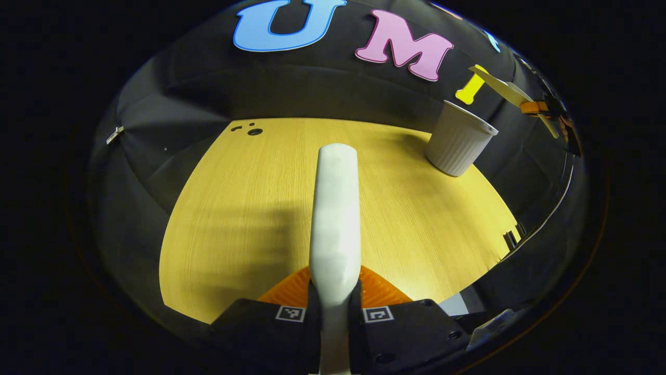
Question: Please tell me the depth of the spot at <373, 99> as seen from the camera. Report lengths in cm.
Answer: Approx. 54.8 cm.

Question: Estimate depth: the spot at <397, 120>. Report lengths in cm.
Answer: Approx. 64.6 cm.

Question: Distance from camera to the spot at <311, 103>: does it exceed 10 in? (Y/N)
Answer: Y.

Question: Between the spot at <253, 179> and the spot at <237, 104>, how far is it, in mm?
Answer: Approx. 409 mm.

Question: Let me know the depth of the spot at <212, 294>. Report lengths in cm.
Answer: Approx. 16.5 cm.

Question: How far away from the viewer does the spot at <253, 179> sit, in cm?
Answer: Approx. 35.2 cm.

